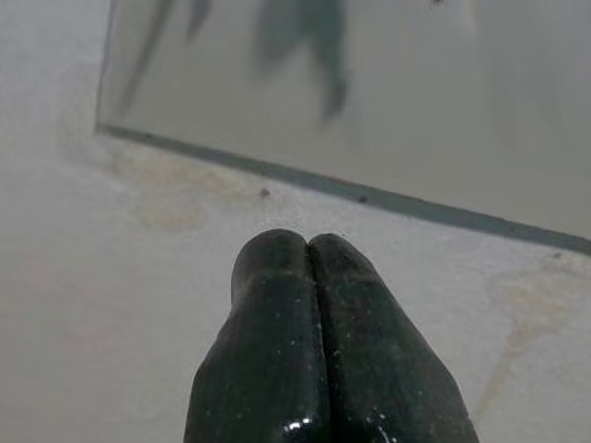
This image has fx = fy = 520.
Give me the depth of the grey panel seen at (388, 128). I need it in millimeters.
The depth is 254 millimeters.

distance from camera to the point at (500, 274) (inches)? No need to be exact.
Somewhere near 12 inches.

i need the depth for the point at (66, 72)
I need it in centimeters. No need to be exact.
It's roughly 23 centimeters from the lens.

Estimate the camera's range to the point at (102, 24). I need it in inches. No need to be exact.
The camera is 9 inches from the point at (102, 24).

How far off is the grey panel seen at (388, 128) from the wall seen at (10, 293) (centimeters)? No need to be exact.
23 centimeters or so.

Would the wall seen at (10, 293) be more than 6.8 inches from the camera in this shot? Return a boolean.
true

